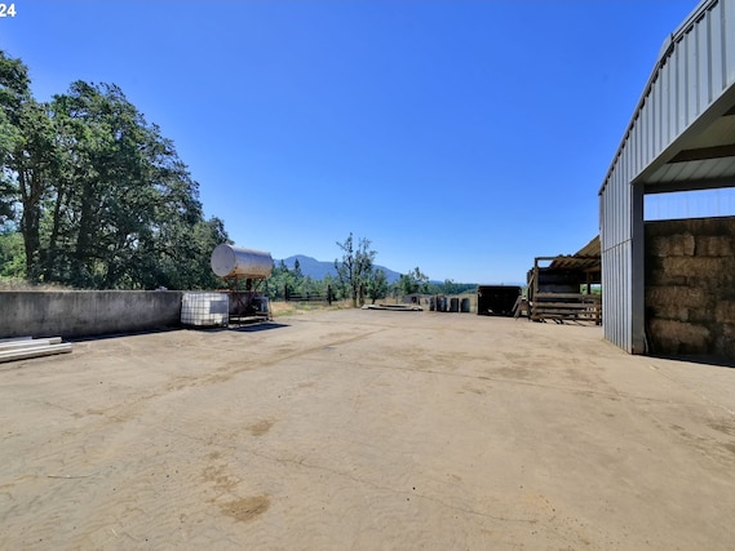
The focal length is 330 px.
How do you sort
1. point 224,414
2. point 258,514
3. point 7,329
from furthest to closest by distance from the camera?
point 7,329
point 224,414
point 258,514

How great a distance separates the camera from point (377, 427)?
11.5 feet

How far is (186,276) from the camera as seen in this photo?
2297 cm

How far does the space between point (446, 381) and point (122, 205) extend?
75.5 feet

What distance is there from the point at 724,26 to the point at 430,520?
21.9 ft

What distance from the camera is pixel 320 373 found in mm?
5746

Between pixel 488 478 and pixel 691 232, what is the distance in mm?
8377

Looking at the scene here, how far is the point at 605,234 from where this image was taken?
396 inches

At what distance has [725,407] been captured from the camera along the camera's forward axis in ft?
13.8

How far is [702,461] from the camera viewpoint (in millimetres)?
2856

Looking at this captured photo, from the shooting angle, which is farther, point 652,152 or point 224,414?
point 652,152

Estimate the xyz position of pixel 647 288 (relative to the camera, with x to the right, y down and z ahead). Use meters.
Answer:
(6.61, 0.31, 7.80)

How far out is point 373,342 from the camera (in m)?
9.06

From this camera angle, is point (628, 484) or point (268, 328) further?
point (268, 328)

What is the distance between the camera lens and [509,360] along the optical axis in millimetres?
6930

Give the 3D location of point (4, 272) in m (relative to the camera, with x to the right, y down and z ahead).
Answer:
(-21.75, -0.14, 20.24)

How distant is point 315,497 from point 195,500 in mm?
808

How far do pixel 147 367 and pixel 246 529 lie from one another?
519 cm

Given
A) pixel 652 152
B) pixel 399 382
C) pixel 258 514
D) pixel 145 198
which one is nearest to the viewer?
pixel 258 514

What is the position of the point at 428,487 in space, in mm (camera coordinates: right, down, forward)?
(446, 1553, 2440)

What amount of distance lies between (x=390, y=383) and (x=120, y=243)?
914 inches

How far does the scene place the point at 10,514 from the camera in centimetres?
212

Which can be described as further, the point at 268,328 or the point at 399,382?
the point at 268,328
